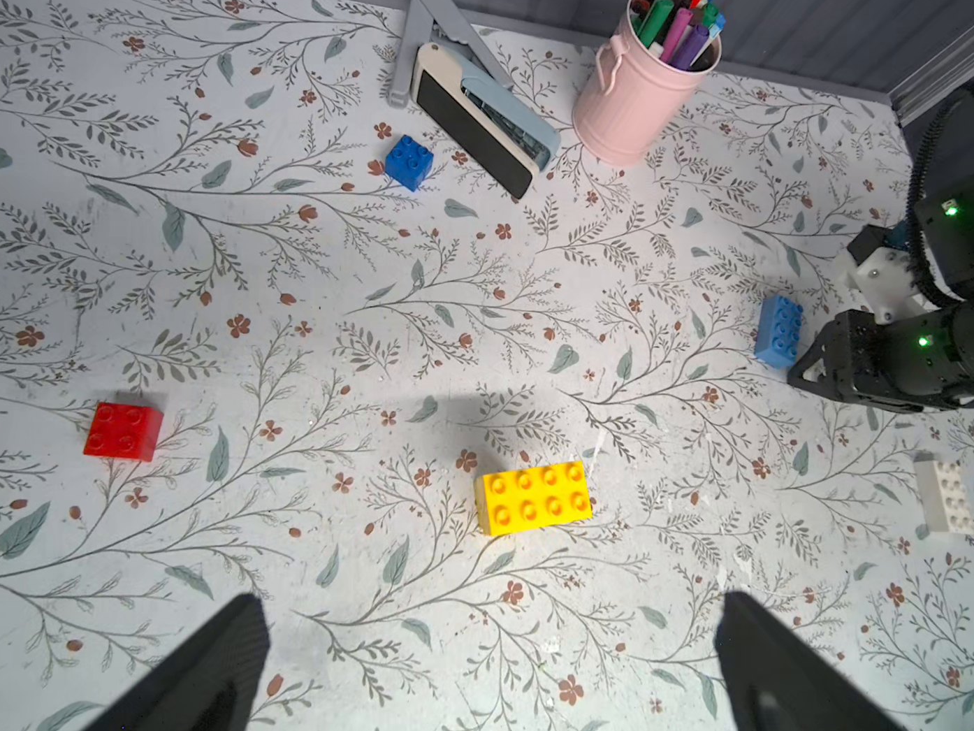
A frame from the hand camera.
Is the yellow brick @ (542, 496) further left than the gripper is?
no

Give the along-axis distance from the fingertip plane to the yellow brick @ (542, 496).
Roughly 148 millimetres ahead of the tips.

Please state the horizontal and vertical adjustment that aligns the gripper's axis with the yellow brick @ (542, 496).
Move 33 millimetres to the right and 109 millimetres down.

